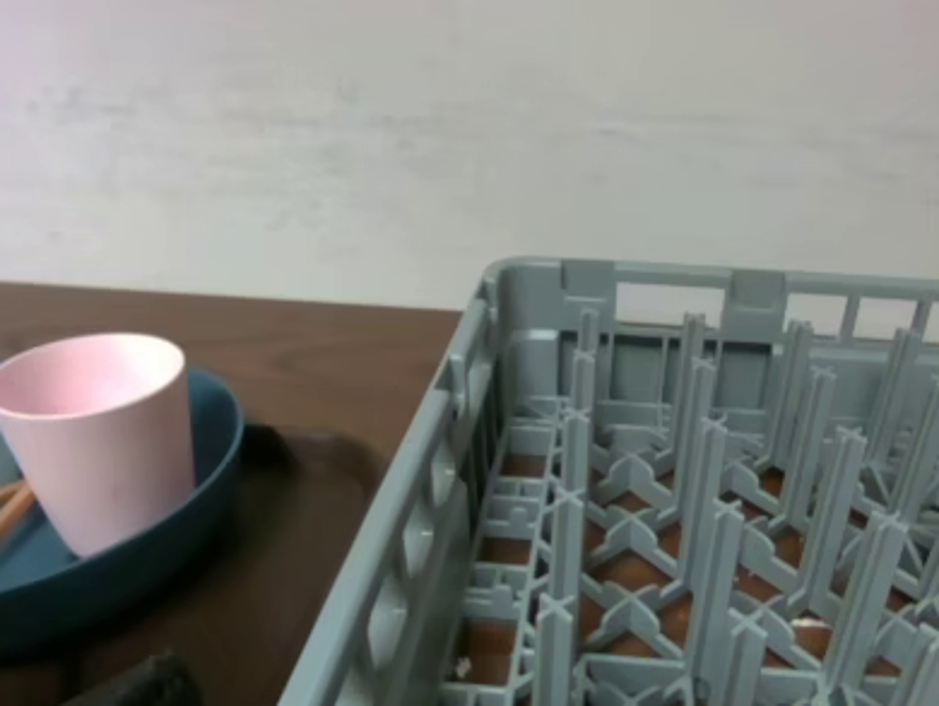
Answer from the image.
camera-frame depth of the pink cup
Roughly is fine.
30 cm
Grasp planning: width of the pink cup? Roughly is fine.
7 cm
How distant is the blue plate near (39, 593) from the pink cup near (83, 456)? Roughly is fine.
5 cm
